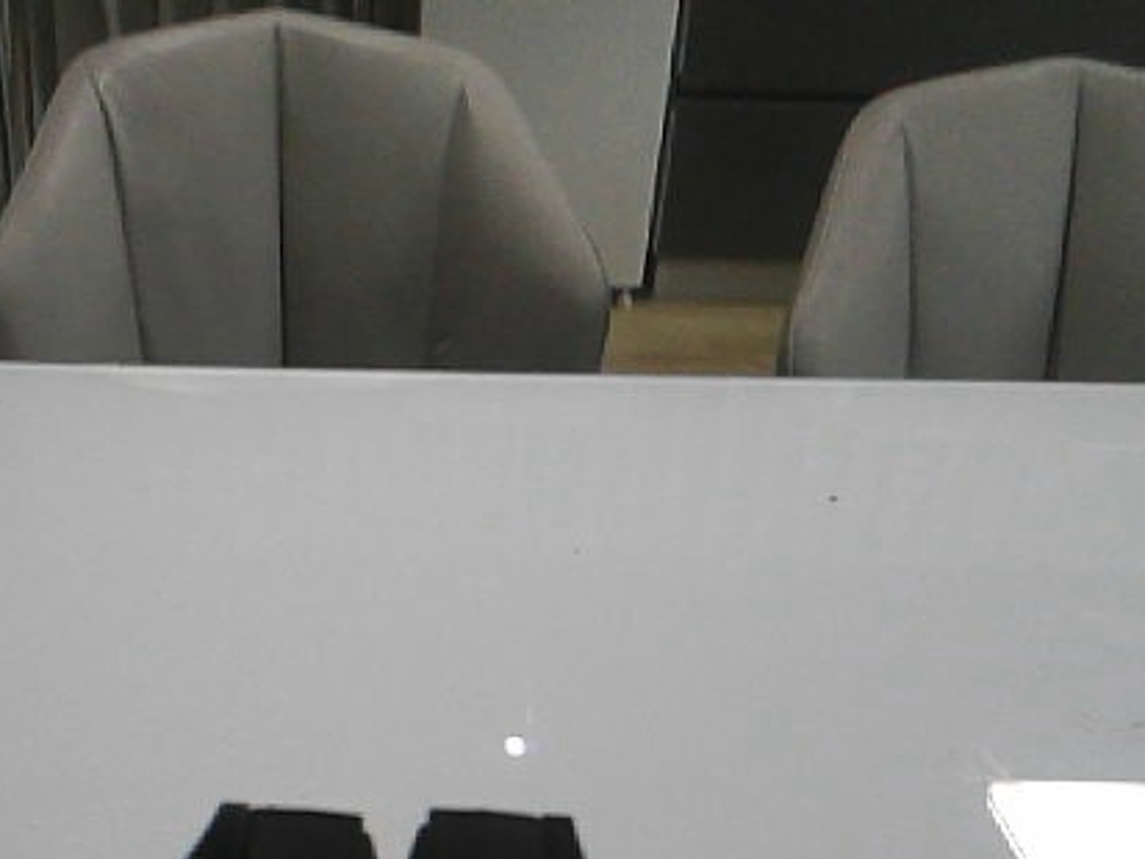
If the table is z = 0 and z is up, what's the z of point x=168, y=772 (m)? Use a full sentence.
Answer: Relative to the table, the height of point x=168, y=772 is 0.000 m.
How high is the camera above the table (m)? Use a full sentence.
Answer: The lens's height over the table is 0.318 m.
